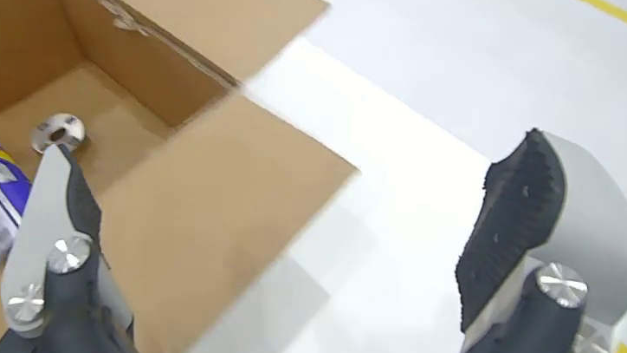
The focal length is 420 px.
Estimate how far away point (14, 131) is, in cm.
48.2
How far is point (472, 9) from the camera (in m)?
1.729
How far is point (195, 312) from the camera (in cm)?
22.3
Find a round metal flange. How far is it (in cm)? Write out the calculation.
Position in the image: (65, 128)
Endpoints: (32, 134), (86, 131)
Apparent size = √((86 - 32)² + (134 - 131)²) = 54 px
Physical size ≈ 6.1 cm
Distance from the camera = focal length × physical size / apparent size = 420 × 6.1 / 54 = 47.4 cm
